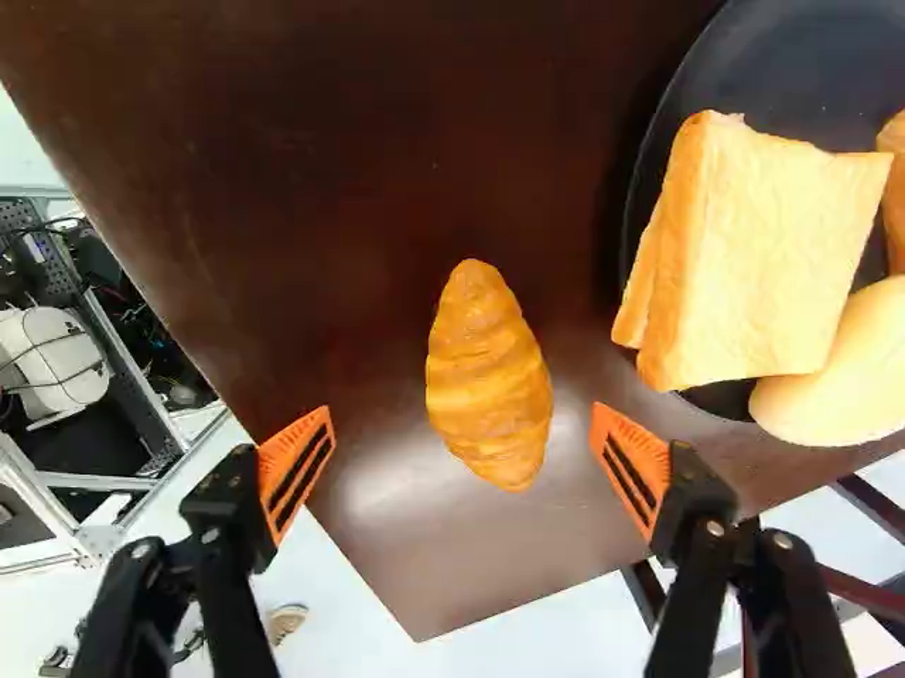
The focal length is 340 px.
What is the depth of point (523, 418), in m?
0.166
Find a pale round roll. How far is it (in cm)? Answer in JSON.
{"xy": [850, 403], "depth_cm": 17.7}
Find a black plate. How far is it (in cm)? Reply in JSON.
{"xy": [812, 69], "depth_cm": 15.7}
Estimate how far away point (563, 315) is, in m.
0.195
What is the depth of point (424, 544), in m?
0.246
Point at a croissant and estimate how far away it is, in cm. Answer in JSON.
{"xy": [485, 370], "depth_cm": 15.9}
